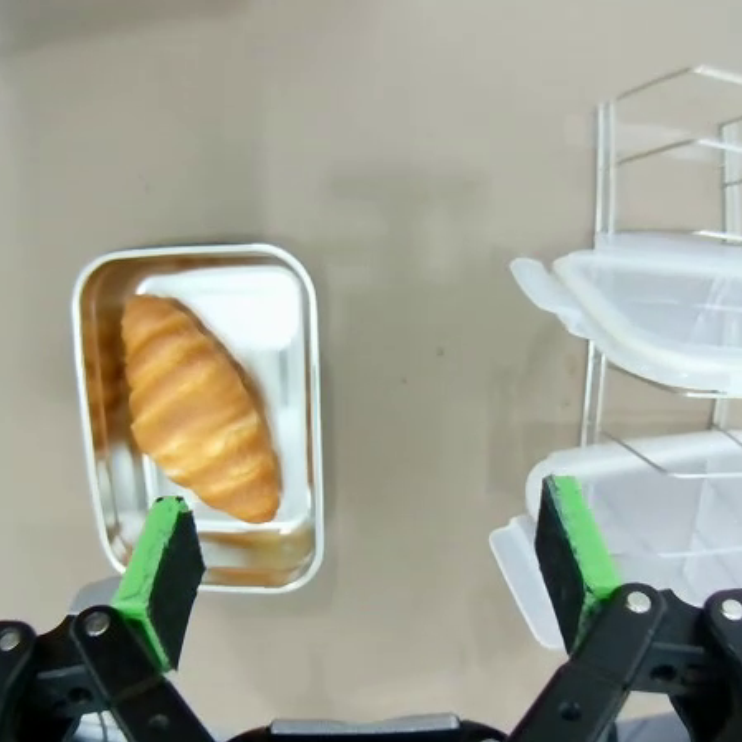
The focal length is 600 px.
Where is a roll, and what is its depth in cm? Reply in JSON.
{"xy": [200, 405], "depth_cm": 30.6}
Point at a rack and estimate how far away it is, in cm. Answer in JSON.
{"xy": [689, 136], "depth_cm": 30.7}
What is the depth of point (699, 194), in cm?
31.4
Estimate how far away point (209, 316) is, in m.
0.338
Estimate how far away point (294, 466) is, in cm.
35.5
